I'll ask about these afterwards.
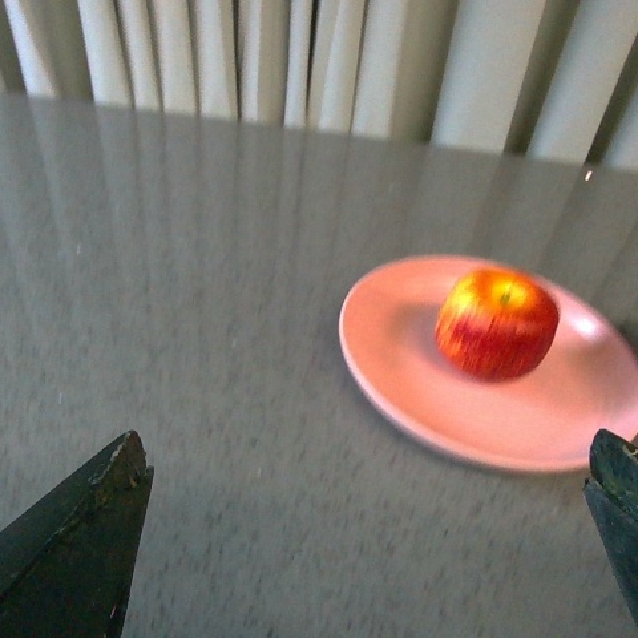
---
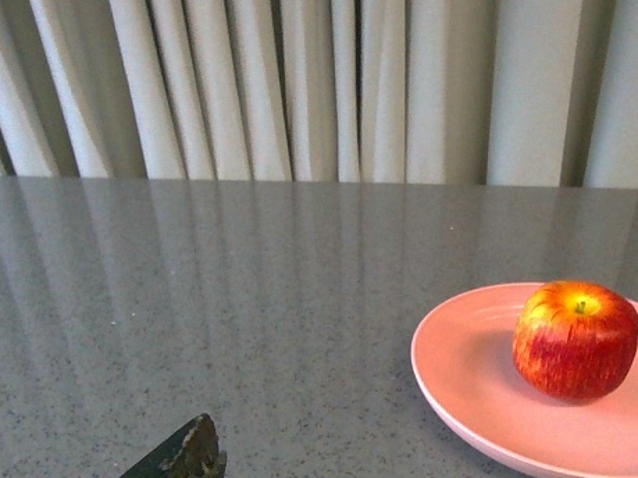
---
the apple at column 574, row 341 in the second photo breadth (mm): 68
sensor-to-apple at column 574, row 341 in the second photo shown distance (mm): 301
